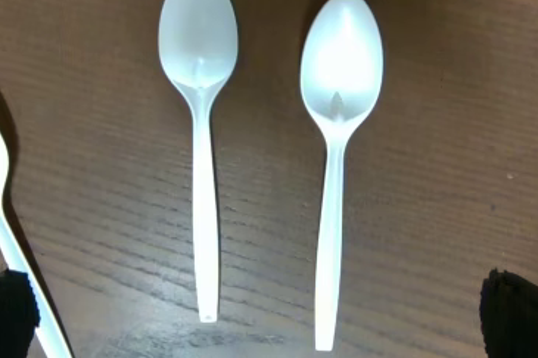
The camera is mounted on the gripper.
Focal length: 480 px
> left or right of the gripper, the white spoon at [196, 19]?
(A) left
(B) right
A
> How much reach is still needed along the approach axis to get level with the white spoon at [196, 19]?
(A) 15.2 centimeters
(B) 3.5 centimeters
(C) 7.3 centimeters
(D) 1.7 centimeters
A
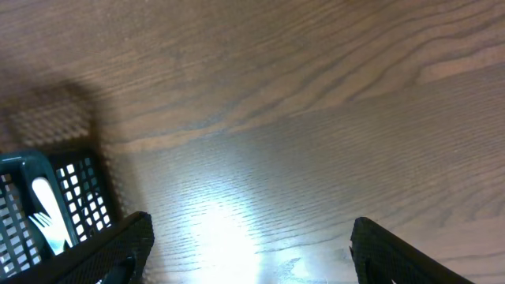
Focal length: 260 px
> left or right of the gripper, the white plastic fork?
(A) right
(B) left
B
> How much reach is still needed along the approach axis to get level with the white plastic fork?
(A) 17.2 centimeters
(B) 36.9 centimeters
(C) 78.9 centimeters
A
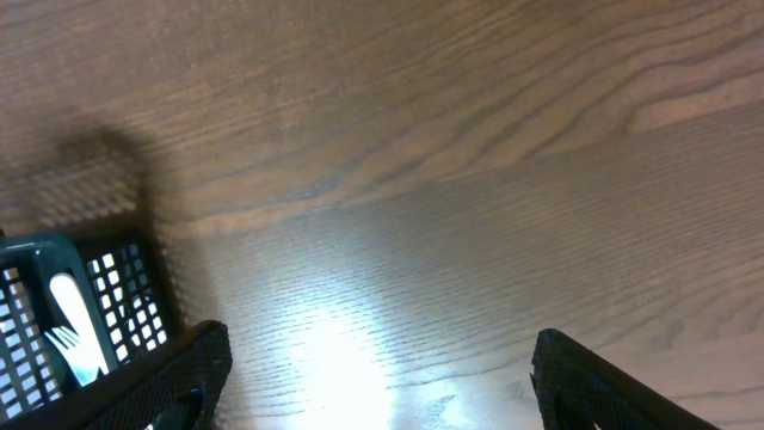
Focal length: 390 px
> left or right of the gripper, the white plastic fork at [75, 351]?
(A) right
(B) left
B
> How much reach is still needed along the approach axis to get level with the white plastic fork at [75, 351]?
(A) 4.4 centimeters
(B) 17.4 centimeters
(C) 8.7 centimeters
B
